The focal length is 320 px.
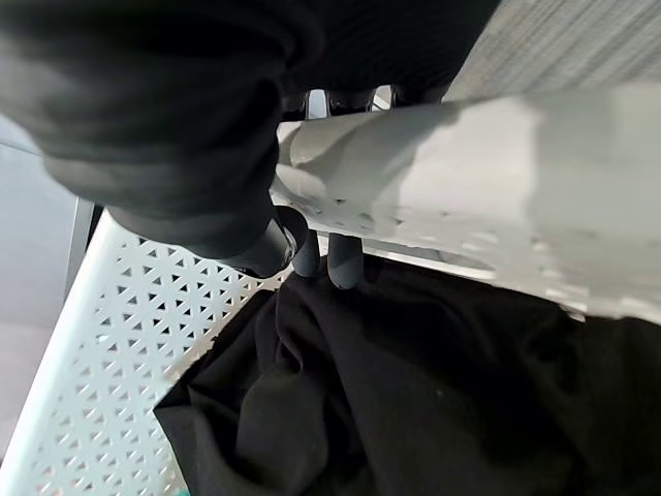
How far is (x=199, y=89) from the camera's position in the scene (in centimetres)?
4.7

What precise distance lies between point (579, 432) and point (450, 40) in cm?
14.1

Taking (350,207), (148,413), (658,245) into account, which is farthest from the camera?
(148,413)

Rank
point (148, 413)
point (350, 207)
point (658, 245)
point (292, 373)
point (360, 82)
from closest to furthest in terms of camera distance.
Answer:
point (658, 245), point (360, 82), point (350, 207), point (292, 373), point (148, 413)

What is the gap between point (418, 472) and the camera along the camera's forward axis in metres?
0.121

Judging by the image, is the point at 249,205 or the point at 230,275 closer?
the point at 249,205

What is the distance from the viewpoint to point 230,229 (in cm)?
7.6

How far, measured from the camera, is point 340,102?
10.3cm

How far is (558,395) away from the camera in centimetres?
12.9

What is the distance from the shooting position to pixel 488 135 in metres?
0.063

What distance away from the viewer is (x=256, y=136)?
2.37 inches

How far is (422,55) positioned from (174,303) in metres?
0.179

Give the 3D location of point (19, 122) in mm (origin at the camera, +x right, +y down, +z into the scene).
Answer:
(-43, -20, 47)

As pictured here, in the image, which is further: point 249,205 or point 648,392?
point 648,392

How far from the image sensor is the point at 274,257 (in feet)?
0.332

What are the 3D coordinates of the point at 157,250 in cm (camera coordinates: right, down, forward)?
(-8.6, -0.7, 18.0)

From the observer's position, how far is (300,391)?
0.470ft

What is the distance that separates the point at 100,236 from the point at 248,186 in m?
0.134

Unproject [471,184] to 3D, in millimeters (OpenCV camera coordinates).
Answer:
(32, -16, 67)

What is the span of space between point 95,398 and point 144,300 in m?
0.058

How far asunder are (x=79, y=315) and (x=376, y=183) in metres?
0.167

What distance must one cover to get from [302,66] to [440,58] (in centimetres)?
3.1

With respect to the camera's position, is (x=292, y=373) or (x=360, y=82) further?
(x=292, y=373)
